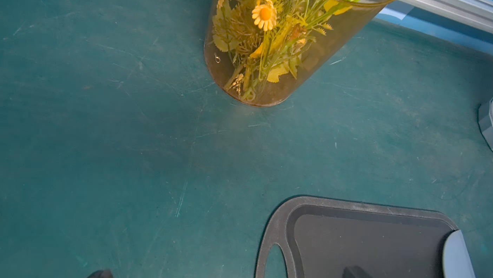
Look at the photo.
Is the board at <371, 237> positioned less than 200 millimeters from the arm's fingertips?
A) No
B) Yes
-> A
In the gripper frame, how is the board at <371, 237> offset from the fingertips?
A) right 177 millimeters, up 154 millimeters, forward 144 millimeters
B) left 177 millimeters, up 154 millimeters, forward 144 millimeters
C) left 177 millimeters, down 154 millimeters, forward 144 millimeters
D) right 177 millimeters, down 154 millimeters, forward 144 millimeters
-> D
